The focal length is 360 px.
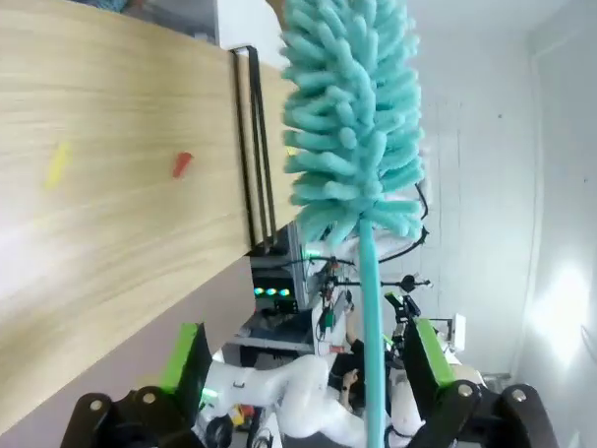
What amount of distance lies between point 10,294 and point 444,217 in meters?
3.626

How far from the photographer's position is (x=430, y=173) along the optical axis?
10.856 feet

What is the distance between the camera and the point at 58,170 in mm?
149

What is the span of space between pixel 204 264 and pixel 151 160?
96mm

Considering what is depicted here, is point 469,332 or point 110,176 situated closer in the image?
point 110,176

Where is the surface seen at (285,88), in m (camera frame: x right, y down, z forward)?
(-0.017, -0.179, 0.449)

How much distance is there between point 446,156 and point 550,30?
160.5cm

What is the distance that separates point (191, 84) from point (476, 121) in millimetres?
3381

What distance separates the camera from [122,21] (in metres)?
0.181

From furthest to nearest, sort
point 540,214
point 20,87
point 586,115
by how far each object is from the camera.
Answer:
point 540,214 > point 586,115 > point 20,87

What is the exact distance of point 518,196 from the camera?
3.050 m

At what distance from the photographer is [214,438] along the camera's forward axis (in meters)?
1.054

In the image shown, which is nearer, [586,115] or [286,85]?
[286,85]

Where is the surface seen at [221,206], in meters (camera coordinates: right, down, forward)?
(-0.066, -0.015, 0.302)

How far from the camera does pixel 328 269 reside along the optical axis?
2464 millimetres

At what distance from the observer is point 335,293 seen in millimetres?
2527

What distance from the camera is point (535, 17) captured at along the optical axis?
218.9 cm

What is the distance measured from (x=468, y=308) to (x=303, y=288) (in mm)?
2415

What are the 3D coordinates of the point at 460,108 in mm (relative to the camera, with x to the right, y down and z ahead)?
(1531, -1098, 3026)

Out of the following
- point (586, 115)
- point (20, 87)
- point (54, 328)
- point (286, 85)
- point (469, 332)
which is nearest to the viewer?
point (20, 87)

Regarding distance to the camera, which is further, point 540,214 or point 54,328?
point 540,214

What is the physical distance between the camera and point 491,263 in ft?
10.930

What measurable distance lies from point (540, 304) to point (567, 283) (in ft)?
2.377
